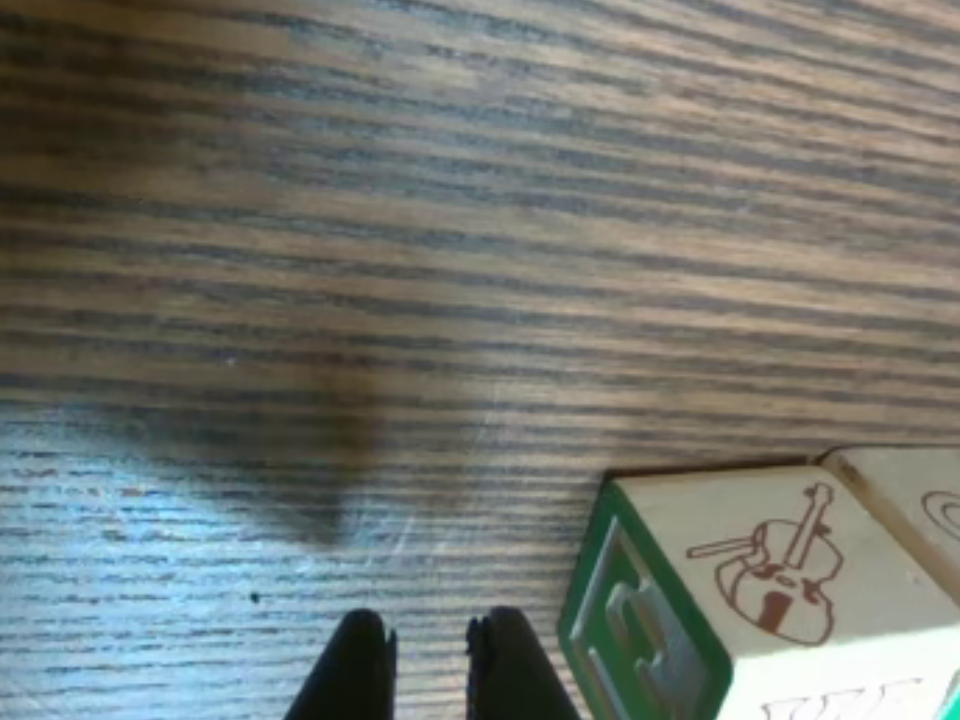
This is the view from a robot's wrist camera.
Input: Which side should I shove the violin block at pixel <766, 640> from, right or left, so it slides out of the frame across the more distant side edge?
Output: right
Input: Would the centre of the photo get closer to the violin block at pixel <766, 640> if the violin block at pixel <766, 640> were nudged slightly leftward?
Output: yes
